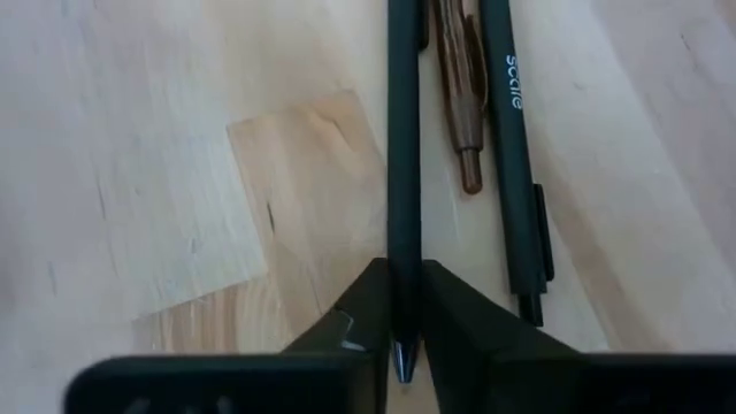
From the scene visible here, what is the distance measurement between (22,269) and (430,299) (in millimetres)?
97

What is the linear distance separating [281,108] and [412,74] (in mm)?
34

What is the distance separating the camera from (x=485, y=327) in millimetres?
66

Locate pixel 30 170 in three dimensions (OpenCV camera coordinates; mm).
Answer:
(-84, -10, 90)

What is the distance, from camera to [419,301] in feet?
0.286

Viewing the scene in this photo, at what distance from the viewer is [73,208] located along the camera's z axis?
9.0cm

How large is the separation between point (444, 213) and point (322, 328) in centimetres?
4.2

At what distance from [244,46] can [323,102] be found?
27 millimetres

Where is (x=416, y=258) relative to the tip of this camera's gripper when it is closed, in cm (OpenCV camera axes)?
(0.1, -0.8, -2.1)

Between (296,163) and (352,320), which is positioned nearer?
(352,320)

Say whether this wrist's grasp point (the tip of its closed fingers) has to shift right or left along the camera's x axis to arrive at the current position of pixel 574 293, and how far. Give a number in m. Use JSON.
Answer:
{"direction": "right", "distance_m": 0.040}

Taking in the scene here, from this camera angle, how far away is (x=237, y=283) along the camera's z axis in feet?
0.292

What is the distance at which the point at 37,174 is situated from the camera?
0.296 ft

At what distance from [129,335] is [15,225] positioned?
1.51 inches

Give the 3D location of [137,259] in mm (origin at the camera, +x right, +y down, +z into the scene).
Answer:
(-56, 12, 89)

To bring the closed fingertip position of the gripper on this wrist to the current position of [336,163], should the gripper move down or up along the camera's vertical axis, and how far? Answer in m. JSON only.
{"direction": "up", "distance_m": 0.031}

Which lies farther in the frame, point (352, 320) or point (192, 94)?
point (192, 94)

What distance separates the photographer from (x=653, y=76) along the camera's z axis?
0.103m

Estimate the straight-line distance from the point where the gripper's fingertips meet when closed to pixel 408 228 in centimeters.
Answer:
2.6

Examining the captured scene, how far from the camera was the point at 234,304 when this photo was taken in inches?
3.48

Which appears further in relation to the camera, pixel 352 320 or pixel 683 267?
pixel 683 267

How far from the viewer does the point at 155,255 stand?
0.294ft

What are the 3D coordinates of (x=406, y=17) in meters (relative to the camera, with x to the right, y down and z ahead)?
(0.009, -0.049, 0.094)

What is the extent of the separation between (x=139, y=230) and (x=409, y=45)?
8.1 cm

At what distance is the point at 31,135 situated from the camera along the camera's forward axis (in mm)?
91
